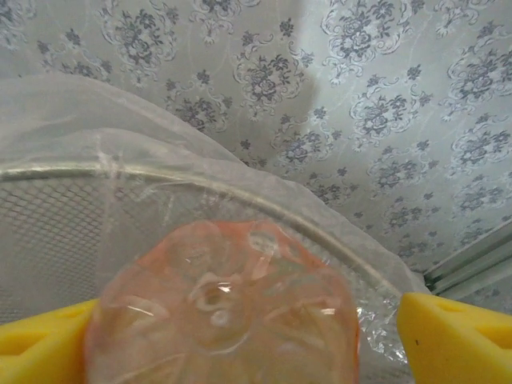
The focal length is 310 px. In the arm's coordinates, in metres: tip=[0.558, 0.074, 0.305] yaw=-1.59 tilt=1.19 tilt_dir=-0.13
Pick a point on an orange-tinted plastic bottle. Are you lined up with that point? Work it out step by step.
Orange-tinted plastic bottle: at (220, 308)
Spot straight below the gripper: (260, 310)
Offset right in the image ≈ -0.014 m
Offset up in the image ≈ -0.003 m
Image right, in the arm's axes = (cos(yaw), sin(yaw)) = (cos(-1.59), sin(-1.59)) = (-0.019, -1.000)
Image up, in the arm's axes = (-sin(yaw), cos(yaw)) = (1.000, -0.019)
Move = offset right · image right + offset up · image up = -0.014 · (-0.019, -1.000) + (-0.003) · (1.000, -0.019) = (-0.003, 0.014) m
Target = tip + move = (0.558, 0.074) + (-0.003, 0.014) = (0.555, 0.088) m
Length of the move = √((-0.003)² + 0.014²) = 0.014 m
Lined up (within 0.02 m)? 0.014 < 0.02, so yes
